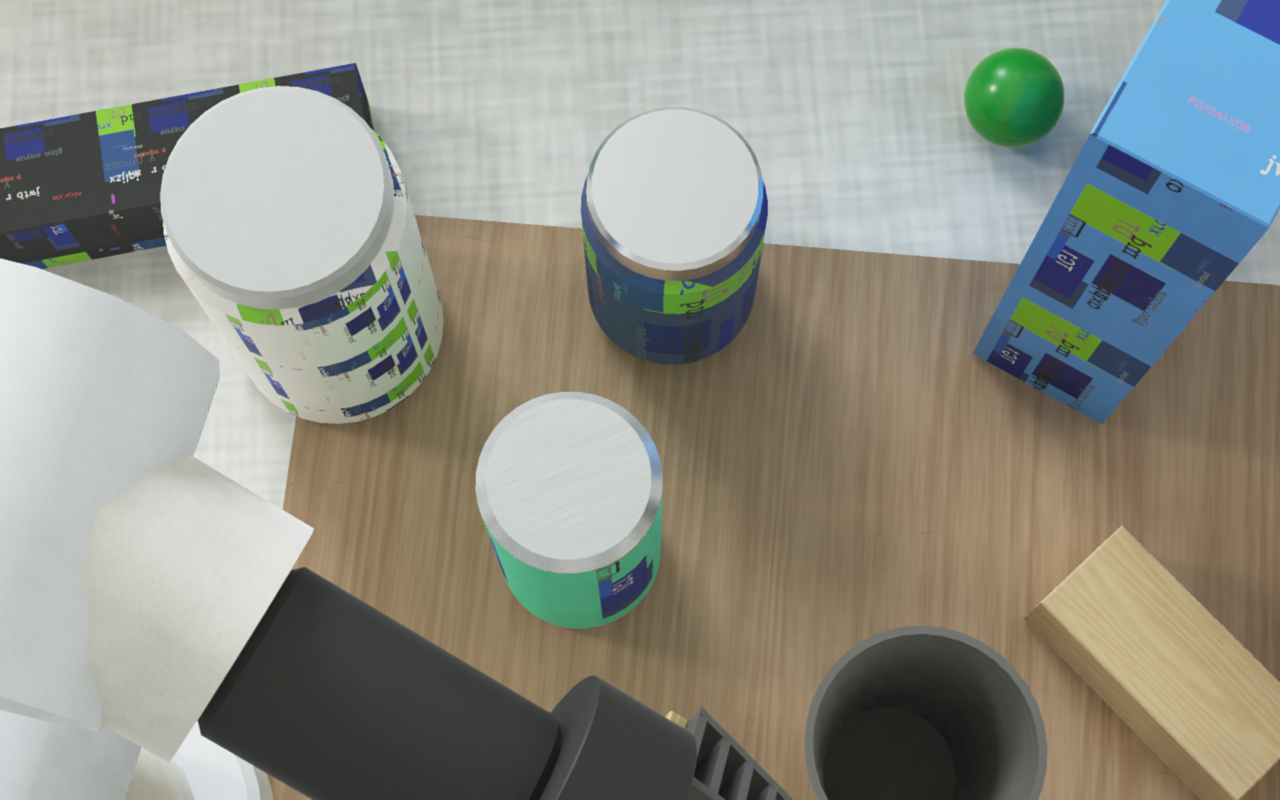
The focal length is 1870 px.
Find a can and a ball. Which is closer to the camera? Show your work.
Can: at (573, 507), depth: about 65.1 cm
Ball: at (1014, 97), depth: about 78.5 cm
Compare the depths: 65.1 < 78.5
Closer: can
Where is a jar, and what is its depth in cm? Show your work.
Pixel: (304, 252)
Edges: (211, 319), (404, 187)
Size in pixels = sqrt((404 - 211)^2 + (319 - 187)^2) = 234 px
Real size: about 8.4 cm
Depth = focal length * real size / size in pixels = 1870 * 8.4 / 234 = 67.1 cm
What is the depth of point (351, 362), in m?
0.71
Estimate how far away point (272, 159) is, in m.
0.66
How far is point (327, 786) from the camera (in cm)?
44.4
